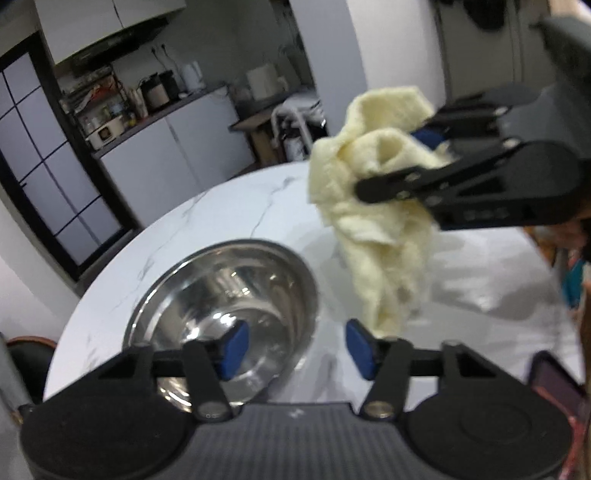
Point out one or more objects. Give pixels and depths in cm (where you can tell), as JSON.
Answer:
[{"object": "white marble table", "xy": [471, 280], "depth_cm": 19.7}, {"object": "phone", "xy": [555, 383]}, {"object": "steel bowl", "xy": [222, 295], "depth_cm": 23.6}, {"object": "pale yellow cloth", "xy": [379, 234], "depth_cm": 16.9}]

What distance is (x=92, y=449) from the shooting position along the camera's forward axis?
0.104ft

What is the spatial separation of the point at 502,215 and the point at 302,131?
3.688 ft

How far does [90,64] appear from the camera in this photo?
1.239 metres

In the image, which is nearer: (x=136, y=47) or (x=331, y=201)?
(x=331, y=201)

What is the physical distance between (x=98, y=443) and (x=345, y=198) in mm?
177

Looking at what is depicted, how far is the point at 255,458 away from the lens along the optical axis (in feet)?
0.128

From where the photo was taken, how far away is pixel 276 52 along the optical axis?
6.099 feet

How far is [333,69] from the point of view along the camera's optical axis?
3.108ft

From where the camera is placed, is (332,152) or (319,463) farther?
(332,152)

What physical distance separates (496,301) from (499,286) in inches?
0.63

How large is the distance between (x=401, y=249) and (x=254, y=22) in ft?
8.162

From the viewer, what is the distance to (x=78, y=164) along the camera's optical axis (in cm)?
159.9

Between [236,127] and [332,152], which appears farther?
[236,127]

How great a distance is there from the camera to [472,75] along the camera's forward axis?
1.075 m

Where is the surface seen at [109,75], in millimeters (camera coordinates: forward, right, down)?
(1436, -1306, -1208)

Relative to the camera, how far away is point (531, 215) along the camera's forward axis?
0.094 meters

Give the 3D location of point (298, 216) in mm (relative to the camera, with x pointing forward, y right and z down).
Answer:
(330, 4, -27)
